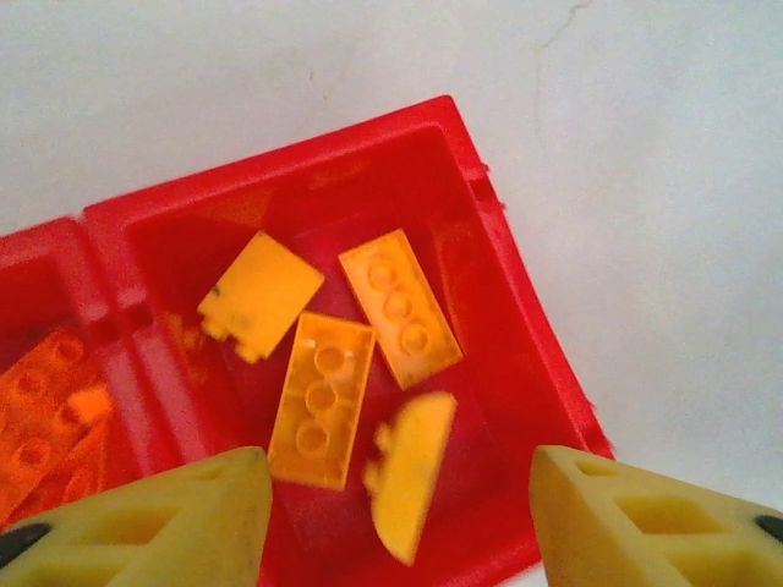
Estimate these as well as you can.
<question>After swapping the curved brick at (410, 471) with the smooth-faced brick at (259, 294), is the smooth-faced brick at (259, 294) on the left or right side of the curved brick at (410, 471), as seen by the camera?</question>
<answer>Right</answer>
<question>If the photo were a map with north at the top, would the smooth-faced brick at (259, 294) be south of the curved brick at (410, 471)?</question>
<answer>No</answer>
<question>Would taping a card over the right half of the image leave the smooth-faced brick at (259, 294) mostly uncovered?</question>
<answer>Yes</answer>
